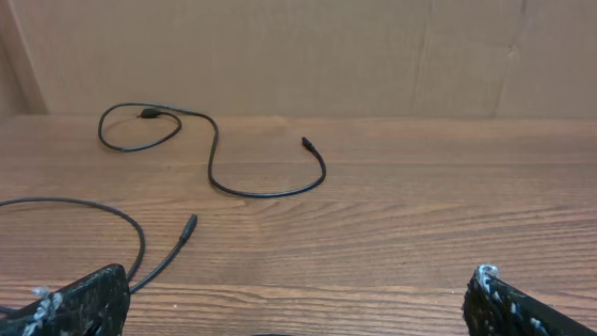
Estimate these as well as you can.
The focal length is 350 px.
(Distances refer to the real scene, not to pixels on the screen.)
Could you work out the distance between the point at (491, 250) and the point at (413, 171)? approximately 5.9 inches
Looking at this photo, what's the depth of the point at (29, 222)? approximately 14.9 inches
If I'm looking through this camera, how far away is the point at (413, 171)? approximately 18.0 inches
Tell me how far it is between the point at (523, 150) and the point at (29, 222). approximately 25.2 inches
the point at (491, 250) vs the point at (523, 150), which is further away the point at (523, 150)
Quick one: depth of the point at (391, 26)? approximately 21.2 inches
Find the distance between the point at (391, 26) and the point at (393, 56). approximately 1.8 inches
Depth reading at the point at (393, 56)? approximately 22.1 inches
